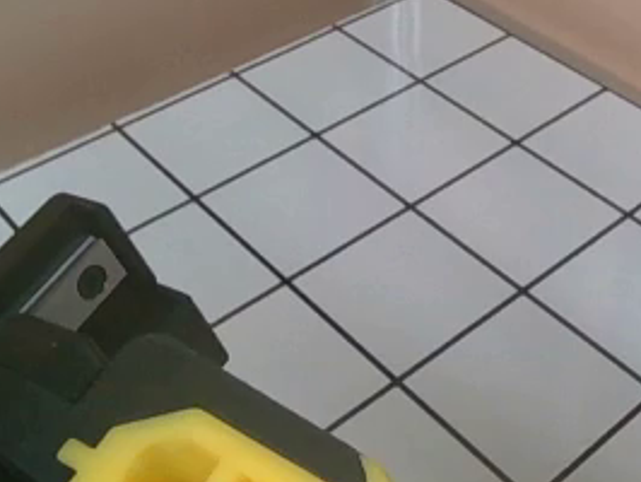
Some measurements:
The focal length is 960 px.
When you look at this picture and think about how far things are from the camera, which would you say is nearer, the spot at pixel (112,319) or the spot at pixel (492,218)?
the spot at pixel (112,319)

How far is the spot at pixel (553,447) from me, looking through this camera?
48.0cm

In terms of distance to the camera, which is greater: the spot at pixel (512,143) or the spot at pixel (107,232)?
the spot at pixel (512,143)

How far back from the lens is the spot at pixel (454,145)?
66.0cm

